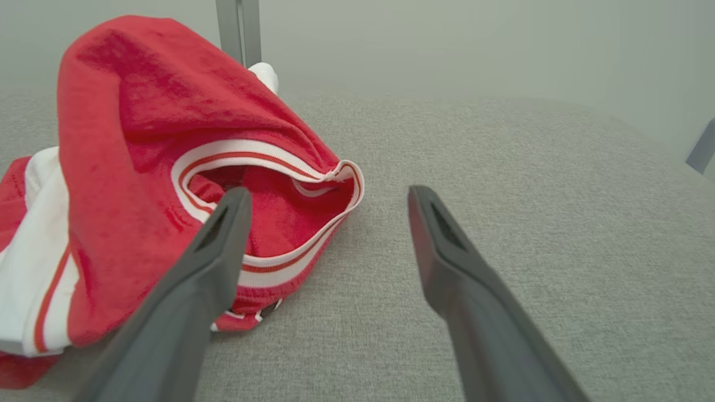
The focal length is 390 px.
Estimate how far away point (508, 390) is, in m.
0.06
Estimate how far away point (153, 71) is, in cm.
19.6
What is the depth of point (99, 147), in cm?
16.2
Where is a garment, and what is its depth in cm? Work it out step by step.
Pixel: (177, 130)
Edge pixels: (31, 383), (251, 72)
Span in pixels = sqrt((251 - 31)^2 + (383 - 72)^2) = 381 px
Actual span: about 18.9 cm
Distance from the camera = focal length * actual span / span in pixels = 390 * 18.9 / 381 = 19.3 cm
